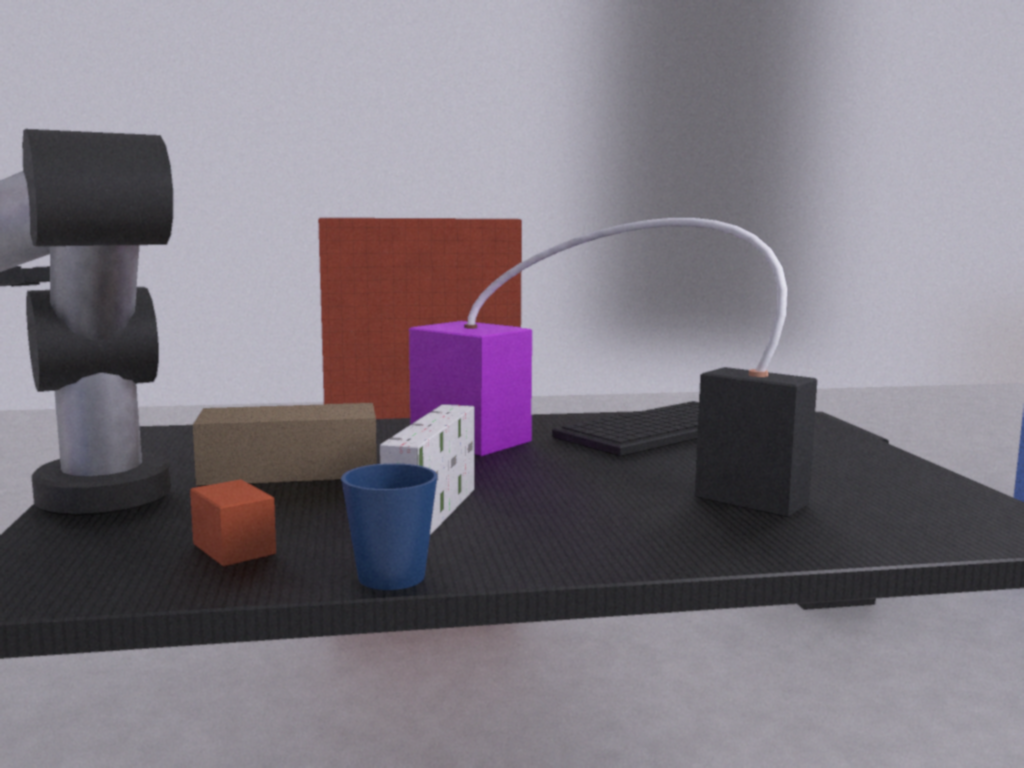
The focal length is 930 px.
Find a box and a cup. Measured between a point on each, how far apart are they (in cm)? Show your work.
Box: at (283, 442), depth ≈ 105.7 cm
Cup: at (390, 522), depth ≈ 74.7 cm
Gap across the image ≈ 16.8 cm
Depth gap = 105.7 - 74.7 = 31.0 cm
Distance = √(gap across the image² + depth gap²) = √(16.8² + 31.0²) = 35.3 cm
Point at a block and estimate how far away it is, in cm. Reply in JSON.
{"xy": [233, 522], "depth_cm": 81.1}
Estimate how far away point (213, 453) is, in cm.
104.5
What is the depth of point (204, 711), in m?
2.084
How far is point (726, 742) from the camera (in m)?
1.978
